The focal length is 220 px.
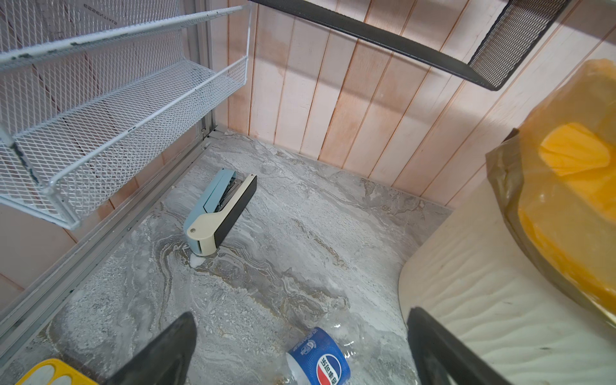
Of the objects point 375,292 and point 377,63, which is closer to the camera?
point 375,292

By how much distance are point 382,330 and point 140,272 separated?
1.098ft

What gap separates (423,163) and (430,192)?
0.086 meters

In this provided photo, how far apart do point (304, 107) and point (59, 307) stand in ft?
1.557

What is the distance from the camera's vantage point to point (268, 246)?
0.345 metres

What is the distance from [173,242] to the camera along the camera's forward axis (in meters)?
0.313

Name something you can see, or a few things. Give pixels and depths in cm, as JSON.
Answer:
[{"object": "grey-black stapler", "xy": [220, 206], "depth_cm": 33.4}, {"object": "blue label", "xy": [318, 362], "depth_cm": 21.5}]

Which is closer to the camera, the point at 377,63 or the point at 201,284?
the point at 201,284

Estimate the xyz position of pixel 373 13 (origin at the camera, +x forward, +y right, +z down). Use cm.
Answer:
(36.1, 12.1, -28.9)

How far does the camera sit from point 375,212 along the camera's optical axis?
45.2 cm

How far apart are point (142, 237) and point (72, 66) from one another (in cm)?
20.1

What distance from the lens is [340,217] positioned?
41.9 cm

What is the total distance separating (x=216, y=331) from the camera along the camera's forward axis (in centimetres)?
25.8

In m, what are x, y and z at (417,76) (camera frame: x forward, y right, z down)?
(0.403, 0.216, -0.213)

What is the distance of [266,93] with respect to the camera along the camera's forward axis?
1.568 ft

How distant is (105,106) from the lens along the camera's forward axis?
0.266 metres

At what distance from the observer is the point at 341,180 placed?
49.2cm

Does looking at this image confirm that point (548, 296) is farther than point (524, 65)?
No
